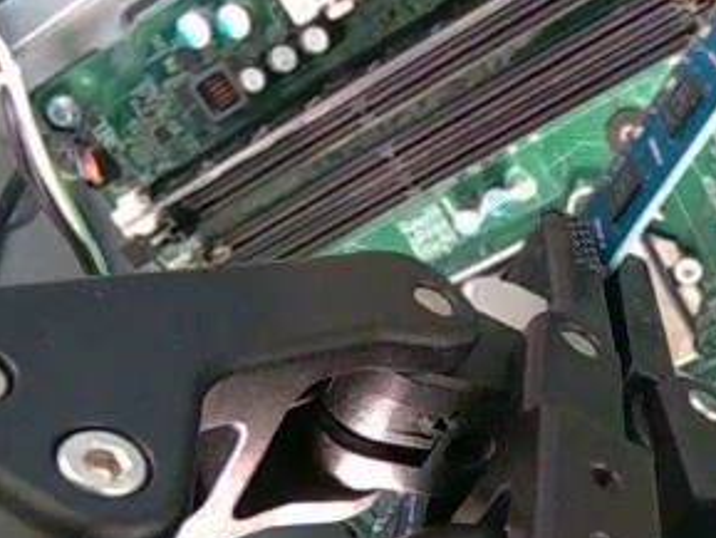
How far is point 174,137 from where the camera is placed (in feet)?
0.842

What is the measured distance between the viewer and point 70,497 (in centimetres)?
7.2

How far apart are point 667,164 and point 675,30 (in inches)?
2.96

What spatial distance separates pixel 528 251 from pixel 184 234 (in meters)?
0.116

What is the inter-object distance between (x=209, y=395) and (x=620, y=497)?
40 mm

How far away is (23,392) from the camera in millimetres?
79

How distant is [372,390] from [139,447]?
39 mm

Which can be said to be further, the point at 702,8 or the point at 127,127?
the point at 127,127

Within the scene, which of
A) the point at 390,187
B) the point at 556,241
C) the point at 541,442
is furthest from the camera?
the point at 390,187

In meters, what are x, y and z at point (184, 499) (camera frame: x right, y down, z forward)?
(-0.013, 0.018, 0.077)

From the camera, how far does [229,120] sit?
0.819 feet

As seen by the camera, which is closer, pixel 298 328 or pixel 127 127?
pixel 298 328

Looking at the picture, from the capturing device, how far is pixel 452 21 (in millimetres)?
214

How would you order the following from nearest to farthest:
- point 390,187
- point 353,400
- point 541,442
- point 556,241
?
point 541,442
point 353,400
point 556,241
point 390,187

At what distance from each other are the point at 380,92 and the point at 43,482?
17.4 centimetres

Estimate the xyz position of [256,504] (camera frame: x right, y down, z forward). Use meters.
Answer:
(-0.011, 0.025, 0.107)

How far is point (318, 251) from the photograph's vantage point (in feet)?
0.851

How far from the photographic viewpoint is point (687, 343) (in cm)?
24.6

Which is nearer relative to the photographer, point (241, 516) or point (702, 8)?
point (241, 516)

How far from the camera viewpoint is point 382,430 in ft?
0.378

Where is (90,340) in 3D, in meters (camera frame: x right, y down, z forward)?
(-0.023, 0.006, 0.088)

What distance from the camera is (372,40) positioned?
234 millimetres
